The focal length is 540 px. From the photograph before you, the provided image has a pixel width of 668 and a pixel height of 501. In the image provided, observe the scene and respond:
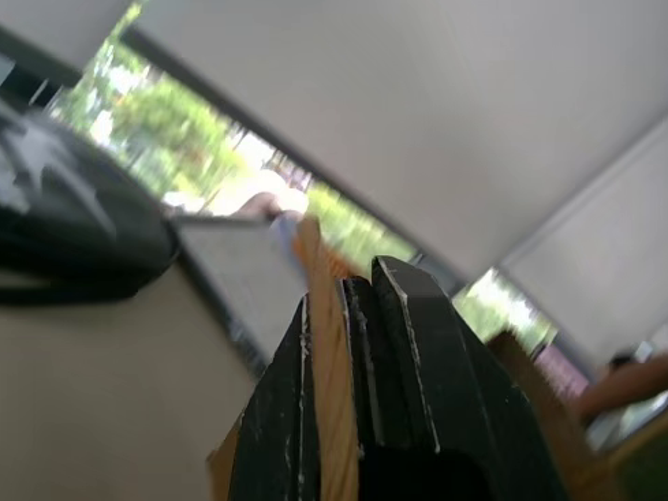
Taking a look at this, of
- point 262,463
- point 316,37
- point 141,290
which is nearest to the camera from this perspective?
point 262,463

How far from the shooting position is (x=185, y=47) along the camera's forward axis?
0.720 metres

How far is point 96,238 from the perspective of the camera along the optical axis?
387 millimetres

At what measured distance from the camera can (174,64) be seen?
72.8cm

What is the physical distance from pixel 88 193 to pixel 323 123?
558 mm

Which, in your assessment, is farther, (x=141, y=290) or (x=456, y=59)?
(x=456, y=59)

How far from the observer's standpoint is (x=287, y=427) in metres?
0.061

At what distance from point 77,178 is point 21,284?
0.113 m

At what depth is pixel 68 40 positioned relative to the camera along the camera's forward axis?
0.600 meters

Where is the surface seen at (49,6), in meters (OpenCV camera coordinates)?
(-0.302, -0.261, 0.562)

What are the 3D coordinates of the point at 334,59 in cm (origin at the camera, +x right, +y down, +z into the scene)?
(0.0, -30.0, 84.8)

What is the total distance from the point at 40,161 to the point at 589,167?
130.4cm

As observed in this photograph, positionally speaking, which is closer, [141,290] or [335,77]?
[141,290]

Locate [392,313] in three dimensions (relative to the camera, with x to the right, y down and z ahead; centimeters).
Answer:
(0.8, 0.8, 7.3)

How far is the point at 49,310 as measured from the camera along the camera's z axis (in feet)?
1.110

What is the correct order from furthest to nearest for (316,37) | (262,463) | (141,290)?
(316,37) > (141,290) > (262,463)

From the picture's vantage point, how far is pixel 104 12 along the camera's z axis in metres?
0.612

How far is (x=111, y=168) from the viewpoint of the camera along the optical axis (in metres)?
0.477

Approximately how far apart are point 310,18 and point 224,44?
133mm

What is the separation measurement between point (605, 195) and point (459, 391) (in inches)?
59.63

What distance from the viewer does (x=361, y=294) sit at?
0.260 ft

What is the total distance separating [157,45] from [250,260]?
1.141 feet

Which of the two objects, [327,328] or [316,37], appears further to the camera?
[316,37]
